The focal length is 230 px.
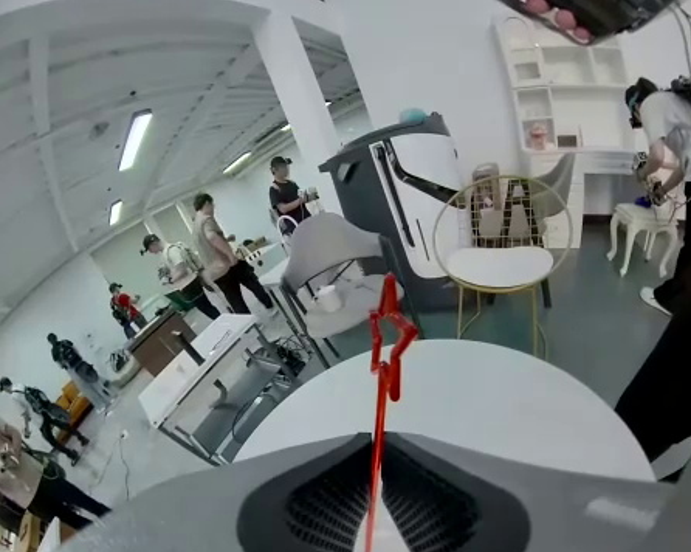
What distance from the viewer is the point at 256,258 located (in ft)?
13.337

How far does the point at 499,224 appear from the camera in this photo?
41.13 inches

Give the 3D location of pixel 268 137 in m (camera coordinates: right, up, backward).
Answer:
(-1.678, 3.003, -4.794)

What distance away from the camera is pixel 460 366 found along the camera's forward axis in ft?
0.895

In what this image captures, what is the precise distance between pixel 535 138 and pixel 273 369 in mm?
2595

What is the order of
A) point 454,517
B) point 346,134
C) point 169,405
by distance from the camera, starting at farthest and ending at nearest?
point 346,134 → point 169,405 → point 454,517

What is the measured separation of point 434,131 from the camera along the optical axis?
40.75 inches

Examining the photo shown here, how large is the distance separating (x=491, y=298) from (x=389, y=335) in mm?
695

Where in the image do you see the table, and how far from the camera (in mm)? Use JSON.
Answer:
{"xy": [525, 408], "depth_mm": 182}

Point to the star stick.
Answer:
(380,420)

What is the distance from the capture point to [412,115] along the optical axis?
3.611 feet

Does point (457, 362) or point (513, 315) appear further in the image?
point (513, 315)

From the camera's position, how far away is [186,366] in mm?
962

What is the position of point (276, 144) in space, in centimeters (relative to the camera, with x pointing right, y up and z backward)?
(-159.7, 300.0, -513.8)

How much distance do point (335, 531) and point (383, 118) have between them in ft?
9.217

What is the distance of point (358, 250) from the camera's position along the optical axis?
1.159 m

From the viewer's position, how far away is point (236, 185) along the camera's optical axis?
5.748m

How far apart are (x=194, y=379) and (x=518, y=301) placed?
1785 mm

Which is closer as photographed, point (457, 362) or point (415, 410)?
point (415, 410)
